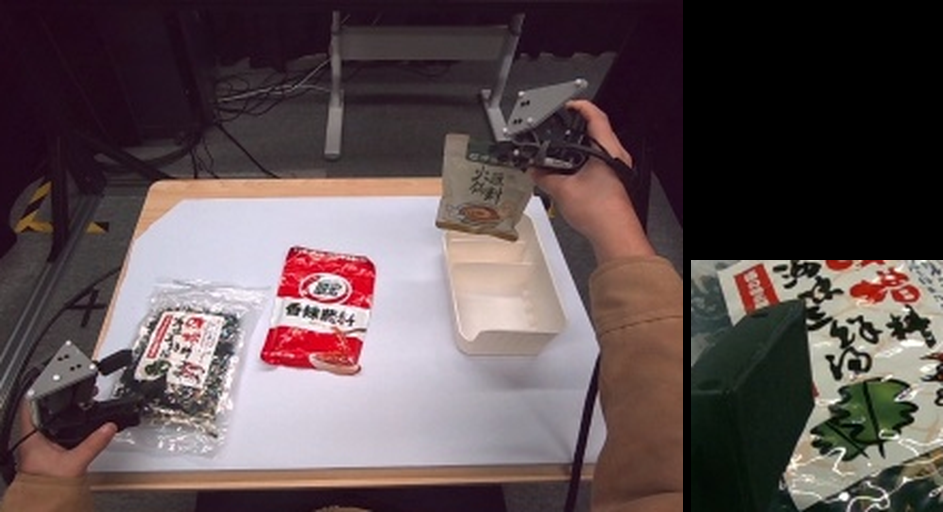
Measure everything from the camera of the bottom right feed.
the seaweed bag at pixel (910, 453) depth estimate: 0.144 meters
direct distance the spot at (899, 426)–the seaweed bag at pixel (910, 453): 0.010 meters
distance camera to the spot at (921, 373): 0.163 meters
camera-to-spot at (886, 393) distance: 0.159 meters
